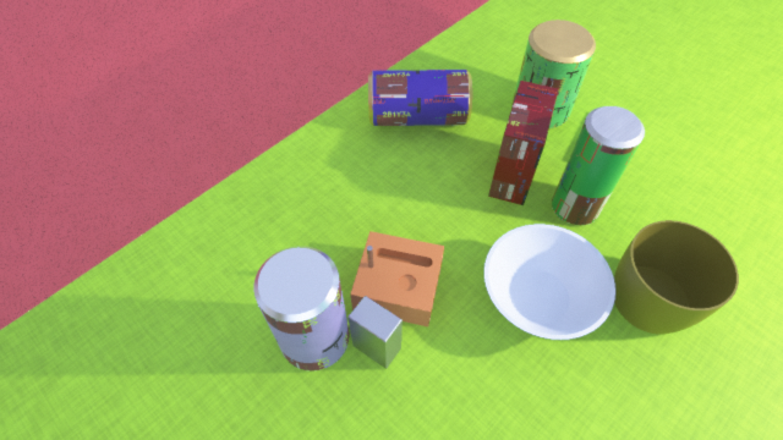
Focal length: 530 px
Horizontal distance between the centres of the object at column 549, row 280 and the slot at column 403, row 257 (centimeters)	13.8
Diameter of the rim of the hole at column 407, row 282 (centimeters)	1.8
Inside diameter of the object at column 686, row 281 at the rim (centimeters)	8.8
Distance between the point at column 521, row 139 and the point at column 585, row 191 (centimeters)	8.4
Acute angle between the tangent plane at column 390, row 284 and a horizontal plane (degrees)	0
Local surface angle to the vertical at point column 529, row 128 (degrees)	90
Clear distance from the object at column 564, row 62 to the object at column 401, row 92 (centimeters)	6.0
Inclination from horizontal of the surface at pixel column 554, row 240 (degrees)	58
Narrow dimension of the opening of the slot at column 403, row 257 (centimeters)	1.1
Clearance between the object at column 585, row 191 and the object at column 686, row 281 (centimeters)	5.2
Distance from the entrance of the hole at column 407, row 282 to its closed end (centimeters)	0.4
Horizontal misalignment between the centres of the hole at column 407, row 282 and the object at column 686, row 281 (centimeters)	24.5
